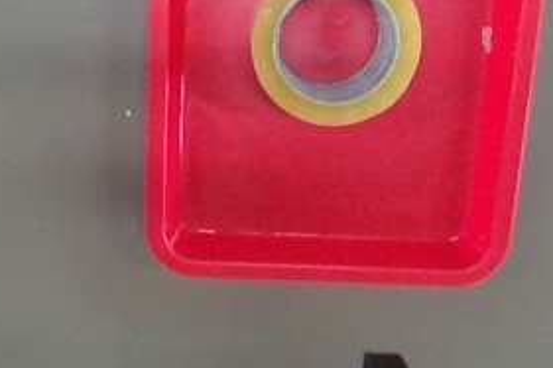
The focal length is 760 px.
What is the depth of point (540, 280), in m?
0.582
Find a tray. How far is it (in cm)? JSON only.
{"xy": [221, 189], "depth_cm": 57.4}
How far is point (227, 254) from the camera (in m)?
0.563
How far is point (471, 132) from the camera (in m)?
0.558
